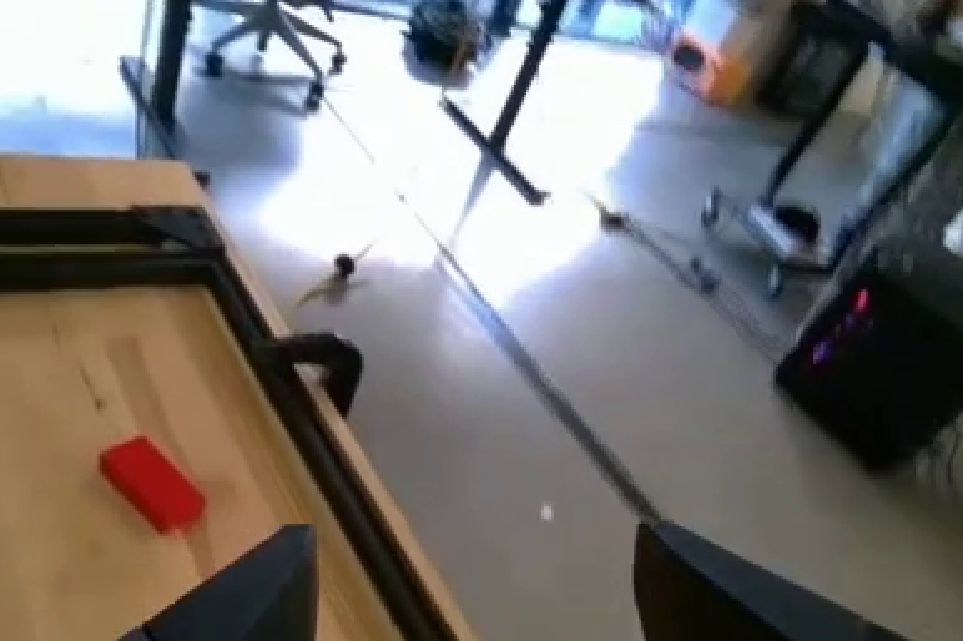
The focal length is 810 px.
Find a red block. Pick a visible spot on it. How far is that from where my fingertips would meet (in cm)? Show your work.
Where the fingertips would meet: pixel (489, 552), depth ≈ 10.9 cm
Red block: pixel (140, 475), depth ≈ 48.0 cm
Ahead = object depth − fingertip depth = 48.0 − 10.9 = 37.1 cm
Right of the fingertips ≈ -17.0 cm
Down from the fingertips ≈ 1.7 cm
Total distance = √(ahead² + right² + down²) = √(37.1² + (-17.0)² + 1.7²) = 40.8 cm
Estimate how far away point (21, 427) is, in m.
0.490
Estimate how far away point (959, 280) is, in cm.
244.6
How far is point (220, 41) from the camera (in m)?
3.033
